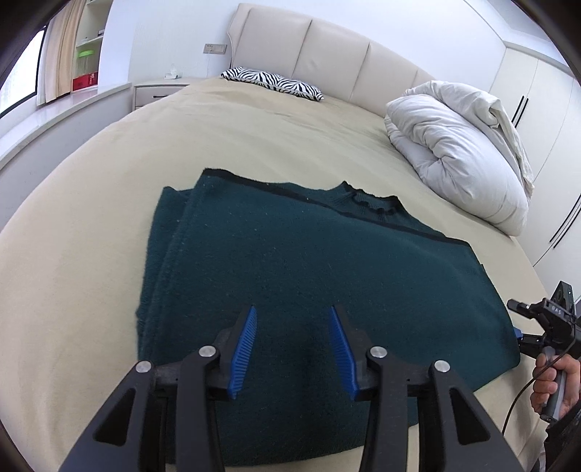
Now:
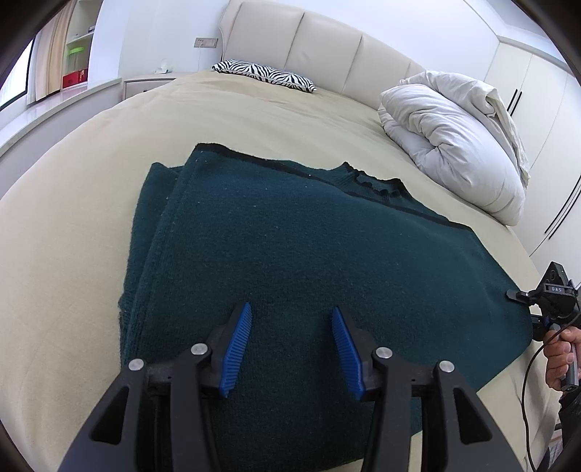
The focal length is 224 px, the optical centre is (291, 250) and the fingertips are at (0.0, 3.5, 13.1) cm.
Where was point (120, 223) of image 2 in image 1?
[135, 243]
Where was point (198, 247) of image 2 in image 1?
[204, 264]
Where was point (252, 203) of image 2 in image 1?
[253, 226]
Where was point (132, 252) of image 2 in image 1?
[147, 269]
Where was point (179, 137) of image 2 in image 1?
[187, 158]
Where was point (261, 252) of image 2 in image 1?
[261, 269]
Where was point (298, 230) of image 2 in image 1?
[293, 251]
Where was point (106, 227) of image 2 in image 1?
[123, 246]
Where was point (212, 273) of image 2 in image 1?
[216, 286]
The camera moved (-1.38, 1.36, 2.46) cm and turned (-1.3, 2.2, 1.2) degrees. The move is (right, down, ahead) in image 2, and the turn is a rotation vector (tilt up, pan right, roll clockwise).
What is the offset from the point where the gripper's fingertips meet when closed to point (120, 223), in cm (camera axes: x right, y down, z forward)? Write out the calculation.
Match in image 1: (135, 243)
Lens distortion: too large to triangulate
Depth by eye ≈ 12.9 cm
Right of the camera ≈ -12.7 cm
Down from the camera ≈ -2.0 cm
From the fingertips = (right, down, depth) - fingertips = (-12.7, -2.0, 12.9) - (0.0, 3.5, 13.1) = (-12.7, -5.5, -0.2) cm
If I closed now, would that point be between the fingertips? no
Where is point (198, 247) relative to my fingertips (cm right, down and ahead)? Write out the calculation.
Match in image 1: (204, 264)
Lens distortion: too large to triangulate
Depth by eye ≈ 12.6 cm
Right of the camera ≈ -5.6 cm
Down from the camera ≈ -0.2 cm
From the fingertips = (right, down, depth) - fingertips = (-5.6, -0.2, 12.6) - (0.0, 3.5, 13.1) = (-5.6, -3.7, -0.5) cm
If I closed now, would that point be between the fingertips? no
